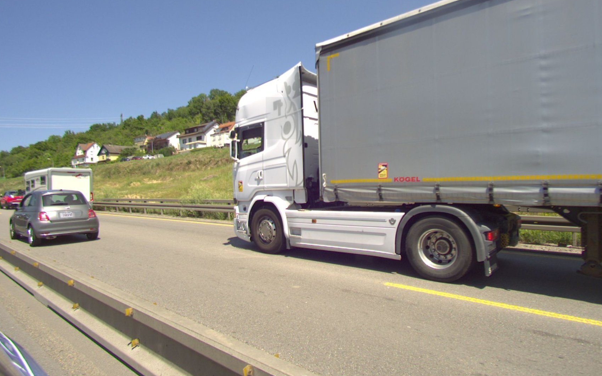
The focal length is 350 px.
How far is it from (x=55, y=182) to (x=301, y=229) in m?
17.8

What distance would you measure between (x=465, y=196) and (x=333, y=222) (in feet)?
7.67

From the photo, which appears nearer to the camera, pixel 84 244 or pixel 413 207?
pixel 413 207

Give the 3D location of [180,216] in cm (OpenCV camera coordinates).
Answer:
(-614, 141, 1794)

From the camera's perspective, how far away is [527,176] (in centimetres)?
446

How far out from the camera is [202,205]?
54.2 ft

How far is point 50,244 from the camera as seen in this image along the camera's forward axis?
8.18 metres

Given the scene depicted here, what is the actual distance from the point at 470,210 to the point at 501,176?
3.19ft

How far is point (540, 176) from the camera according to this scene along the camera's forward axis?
4358 mm

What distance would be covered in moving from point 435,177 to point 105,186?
25.7m

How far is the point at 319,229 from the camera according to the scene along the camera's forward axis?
21.7 ft

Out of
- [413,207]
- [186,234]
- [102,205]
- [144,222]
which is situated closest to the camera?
[413,207]

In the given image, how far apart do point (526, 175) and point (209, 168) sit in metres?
69.3

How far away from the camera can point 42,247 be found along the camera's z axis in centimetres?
933

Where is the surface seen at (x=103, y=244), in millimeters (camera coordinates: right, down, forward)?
(-5288, 1481, 9428)

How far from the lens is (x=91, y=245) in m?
9.60

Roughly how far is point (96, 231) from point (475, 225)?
857cm

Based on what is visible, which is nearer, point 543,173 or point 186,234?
point 543,173

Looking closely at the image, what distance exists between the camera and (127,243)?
9.80 metres

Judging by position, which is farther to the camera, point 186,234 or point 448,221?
point 186,234

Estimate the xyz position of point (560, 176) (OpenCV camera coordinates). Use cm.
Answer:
(311, -14, 421)

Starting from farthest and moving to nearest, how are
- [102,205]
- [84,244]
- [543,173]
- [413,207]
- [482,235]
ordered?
[84,244], [102,205], [413,207], [482,235], [543,173]

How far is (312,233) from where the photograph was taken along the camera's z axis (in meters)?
6.72
